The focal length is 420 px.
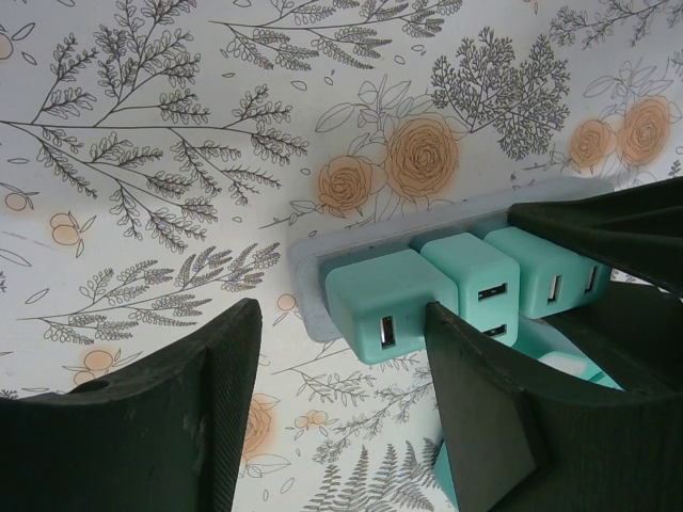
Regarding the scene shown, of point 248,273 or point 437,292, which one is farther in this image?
point 248,273

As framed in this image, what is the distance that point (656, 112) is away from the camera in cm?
24.4

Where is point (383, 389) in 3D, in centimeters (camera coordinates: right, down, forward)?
(2.7, 7.9, 24.9)

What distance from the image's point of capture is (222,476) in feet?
0.344

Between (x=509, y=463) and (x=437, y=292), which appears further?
(x=437, y=292)

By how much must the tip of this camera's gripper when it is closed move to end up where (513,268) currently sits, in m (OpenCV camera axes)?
(0.064, -0.015, 0.004)

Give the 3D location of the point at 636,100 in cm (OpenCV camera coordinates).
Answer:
(17.1, -8.9, 23.7)

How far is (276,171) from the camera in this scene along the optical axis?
188mm

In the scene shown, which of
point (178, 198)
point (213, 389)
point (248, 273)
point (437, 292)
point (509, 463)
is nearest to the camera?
point (509, 463)

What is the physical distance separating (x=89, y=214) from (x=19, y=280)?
0.129 ft

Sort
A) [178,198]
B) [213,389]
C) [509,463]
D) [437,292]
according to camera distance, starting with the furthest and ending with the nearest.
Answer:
[178,198] > [437,292] > [213,389] > [509,463]

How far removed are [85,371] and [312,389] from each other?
0.368 ft

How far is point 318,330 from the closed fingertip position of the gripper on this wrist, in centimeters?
7.5

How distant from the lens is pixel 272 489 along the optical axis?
9.74 inches

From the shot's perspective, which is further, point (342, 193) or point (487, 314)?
point (342, 193)

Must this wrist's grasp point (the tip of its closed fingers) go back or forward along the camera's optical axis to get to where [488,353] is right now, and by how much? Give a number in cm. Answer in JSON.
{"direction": "back", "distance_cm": 5.6}

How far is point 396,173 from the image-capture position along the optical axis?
206mm

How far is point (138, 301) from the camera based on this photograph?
188 millimetres

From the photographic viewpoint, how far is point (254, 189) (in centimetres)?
18.8

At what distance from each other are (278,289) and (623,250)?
0.475 ft

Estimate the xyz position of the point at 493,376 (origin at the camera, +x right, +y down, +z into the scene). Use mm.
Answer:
(30, 23, 81)

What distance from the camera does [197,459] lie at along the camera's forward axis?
8.8 centimetres

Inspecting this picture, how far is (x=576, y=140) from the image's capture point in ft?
0.764

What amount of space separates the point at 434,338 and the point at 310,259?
9.3 cm

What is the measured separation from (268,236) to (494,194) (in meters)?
0.125

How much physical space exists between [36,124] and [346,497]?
26.3cm

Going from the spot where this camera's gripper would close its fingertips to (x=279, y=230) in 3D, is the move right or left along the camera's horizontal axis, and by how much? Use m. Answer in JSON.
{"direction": "left", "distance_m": 0.029}
